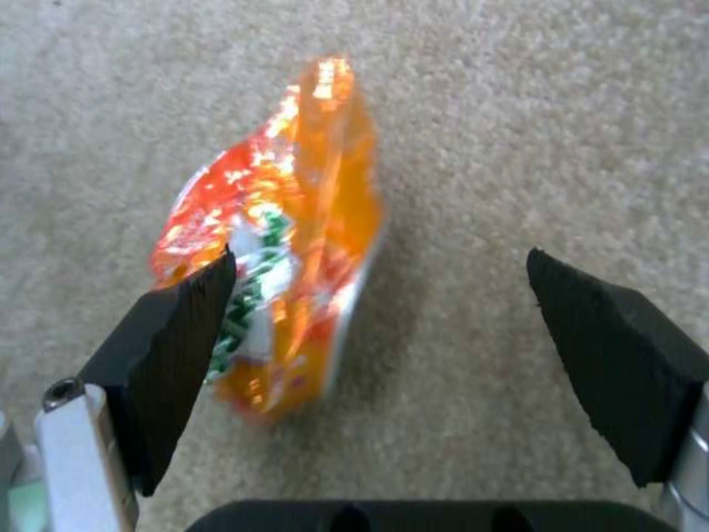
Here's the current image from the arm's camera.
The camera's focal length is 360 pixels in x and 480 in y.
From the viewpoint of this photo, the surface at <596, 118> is 14 centimetres away.
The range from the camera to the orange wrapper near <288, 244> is 11 centimetres.
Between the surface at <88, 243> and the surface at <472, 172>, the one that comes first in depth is the surface at <472, 172>.
